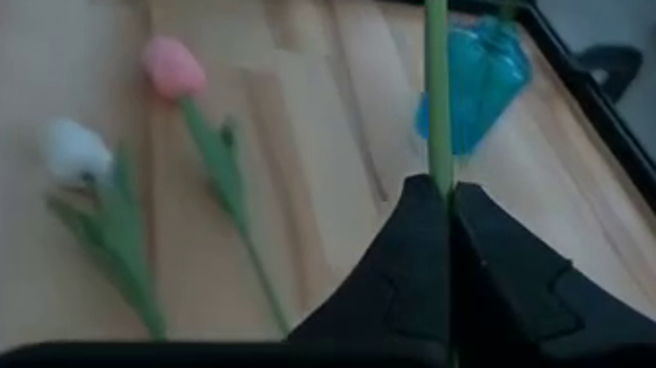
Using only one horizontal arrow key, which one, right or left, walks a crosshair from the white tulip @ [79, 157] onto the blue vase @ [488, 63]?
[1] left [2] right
[2] right
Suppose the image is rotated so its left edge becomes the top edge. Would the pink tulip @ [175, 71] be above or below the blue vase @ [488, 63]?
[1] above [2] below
[1] above
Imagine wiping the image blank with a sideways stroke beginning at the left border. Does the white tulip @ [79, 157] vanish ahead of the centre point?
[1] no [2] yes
[2] yes
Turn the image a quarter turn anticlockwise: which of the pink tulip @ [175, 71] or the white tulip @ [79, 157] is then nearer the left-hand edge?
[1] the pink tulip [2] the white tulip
[1] the pink tulip
